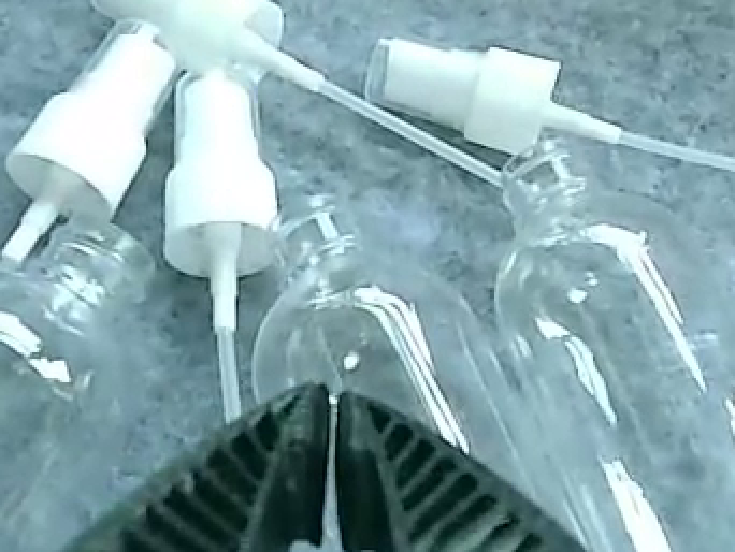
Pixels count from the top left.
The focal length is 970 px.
the point at (418, 389) ↔ the point at (721, 252) distance (m): 0.081
more distant: the point at (342, 434) or the point at (383, 39): point at (383, 39)
3D dist the point at (340, 278) to the point at (342, 434) (m): 0.073
farther target (the point at (721, 252), the point at (418, 389)): point at (721, 252)
estimated 3D distance, the point at (383, 39) to the point at (316, 198) (m): 0.040
the point at (65, 190) distance from viewpoint (m): 0.193
the point at (316, 198) z-depth (m): 0.211
